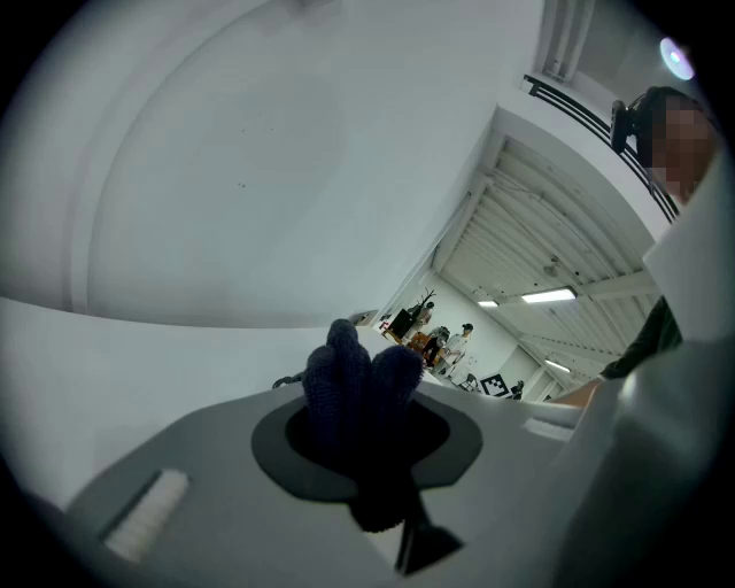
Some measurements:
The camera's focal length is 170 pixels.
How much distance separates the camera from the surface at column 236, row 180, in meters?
Around 0.191 meters.

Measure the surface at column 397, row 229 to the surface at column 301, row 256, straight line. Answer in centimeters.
About 52.0 centimeters, straight-line.

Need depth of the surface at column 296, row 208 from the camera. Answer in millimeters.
Roughly 309 millimeters from the viewpoint.

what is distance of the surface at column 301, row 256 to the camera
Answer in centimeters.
The camera is 40.8 centimeters from the surface at column 301, row 256.

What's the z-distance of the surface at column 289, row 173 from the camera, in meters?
About 0.249 meters from the camera.

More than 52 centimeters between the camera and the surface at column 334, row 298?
Yes.

